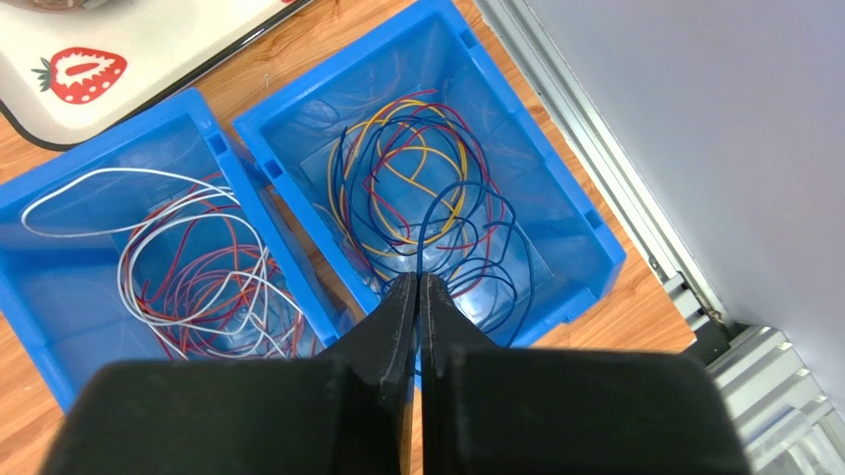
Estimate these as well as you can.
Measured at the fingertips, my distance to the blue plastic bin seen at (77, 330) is 239 mm.
